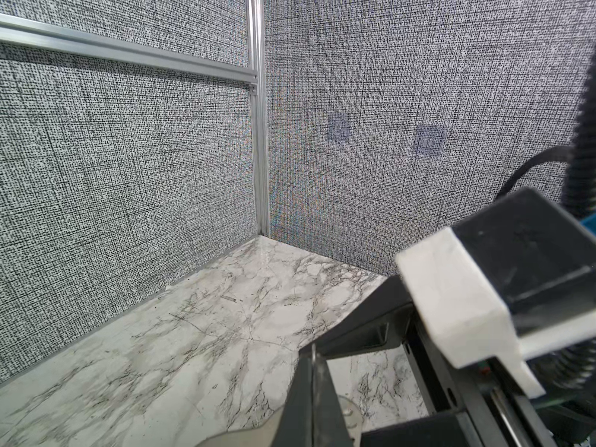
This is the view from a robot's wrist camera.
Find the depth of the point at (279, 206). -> 35.0 inches.
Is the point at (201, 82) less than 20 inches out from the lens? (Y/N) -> N.
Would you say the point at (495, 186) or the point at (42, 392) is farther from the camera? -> The point at (495, 186).
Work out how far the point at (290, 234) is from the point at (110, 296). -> 20.7 inches.
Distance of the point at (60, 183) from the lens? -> 18.0 inches.
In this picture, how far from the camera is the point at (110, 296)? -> 21.9 inches.
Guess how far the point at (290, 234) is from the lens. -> 35.6 inches.
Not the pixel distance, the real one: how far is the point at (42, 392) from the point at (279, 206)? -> 26.2 inches.
